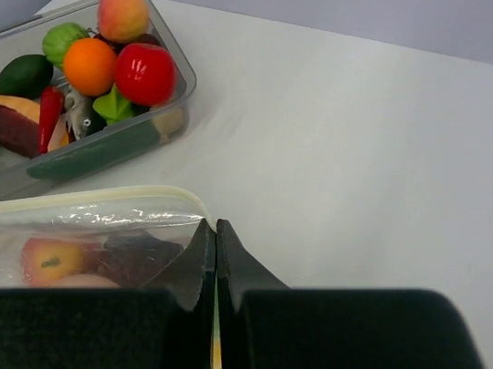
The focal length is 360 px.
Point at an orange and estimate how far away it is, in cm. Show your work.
Location: (89, 58)
Endpoints: (86, 94), (91, 38)
Apparent span = √((91 - 86)² + (94 - 38)²) = 56 px
Physical span ≈ 7.5 cm
Distance = focal length · physical span / apparent span = 360 · 7.5 / 56 = 48.2 cm
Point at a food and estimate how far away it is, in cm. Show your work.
Location: (123, 13)
Endpoints: (98, 15), (148, 15)
Apparent span = 148 - 98 = 50 px
Physical span ≈ 7.1 cm
Distance = focal length · physical span / apparent span = 360 · 7.1 / 50 = 51.1 cm
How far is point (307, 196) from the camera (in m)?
0.423
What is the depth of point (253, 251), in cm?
39.5
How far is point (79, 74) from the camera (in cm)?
47.1
